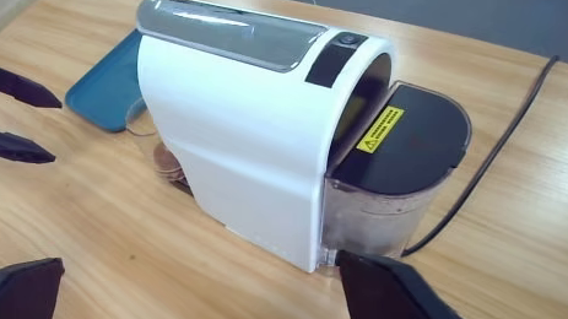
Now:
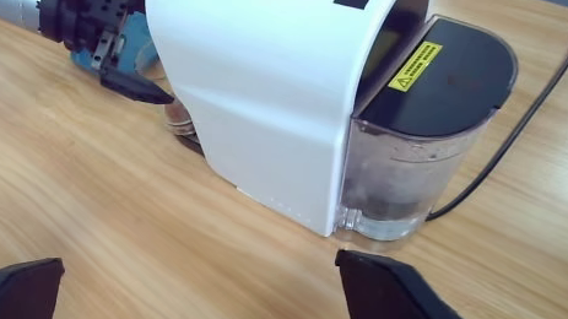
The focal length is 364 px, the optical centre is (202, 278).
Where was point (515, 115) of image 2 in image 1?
[480, 156]
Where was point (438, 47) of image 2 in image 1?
[400, 111]
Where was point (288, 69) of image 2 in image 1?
[268, 134]
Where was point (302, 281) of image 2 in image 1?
[289, 315]
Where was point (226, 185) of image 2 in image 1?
[215, 224]
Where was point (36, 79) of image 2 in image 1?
[32, 123]
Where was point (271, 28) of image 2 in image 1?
[251, 99]
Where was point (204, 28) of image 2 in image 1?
[191, 95]
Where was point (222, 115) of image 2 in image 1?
[210, 166]
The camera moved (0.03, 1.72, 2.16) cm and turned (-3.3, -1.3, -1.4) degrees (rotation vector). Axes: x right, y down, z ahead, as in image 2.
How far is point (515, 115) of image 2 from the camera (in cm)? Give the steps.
Match in image 1: (480, 156)
Lens distortion: too large to triangulate
Depth ~ 38.1 cm
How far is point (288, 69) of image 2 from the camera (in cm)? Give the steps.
Match in image 1: (268, 134)
Lens distortion: small
With the camera's turn undone = (268, 134) rotated by (3.3, 1.3, 1.4) degrees = (282, 110)
Shift in y = 110 - 69 = 41 px
Pixels from centre = 110 - 278 = -168 px
Depth = (focal length * move down - pixels from centre * move ahead) / shift = (364 * 1.72 - (-168) * 2.16) / 41 = (626.08 - (-362.88)) / 41 = 988.96 / 41 = 24.1 cm
